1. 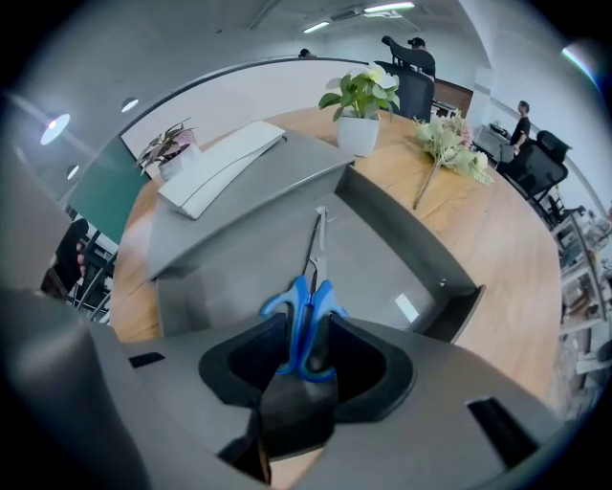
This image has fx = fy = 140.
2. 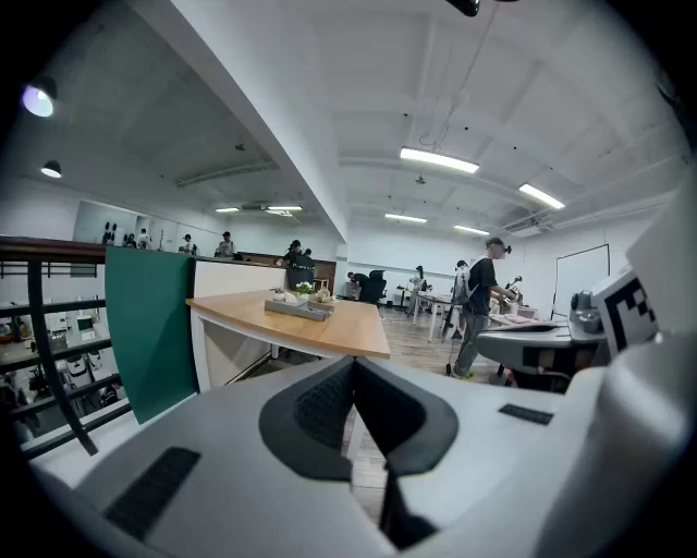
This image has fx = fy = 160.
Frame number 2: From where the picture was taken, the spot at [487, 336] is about 13.3 cm away.
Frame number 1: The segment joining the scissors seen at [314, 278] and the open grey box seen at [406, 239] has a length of 9.2 cm.
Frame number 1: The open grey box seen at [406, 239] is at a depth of 11.8 cm.
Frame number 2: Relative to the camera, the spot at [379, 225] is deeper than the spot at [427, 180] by 227.4 cm.
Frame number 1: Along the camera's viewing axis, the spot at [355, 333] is 6.9 cm out.
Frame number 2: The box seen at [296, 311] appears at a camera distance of 80.2 cm.
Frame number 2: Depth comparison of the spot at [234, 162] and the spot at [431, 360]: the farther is the spot at [234, 162].
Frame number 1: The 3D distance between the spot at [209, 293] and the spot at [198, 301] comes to 1.5 cm.
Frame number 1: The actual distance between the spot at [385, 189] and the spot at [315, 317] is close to 12.9 cm.
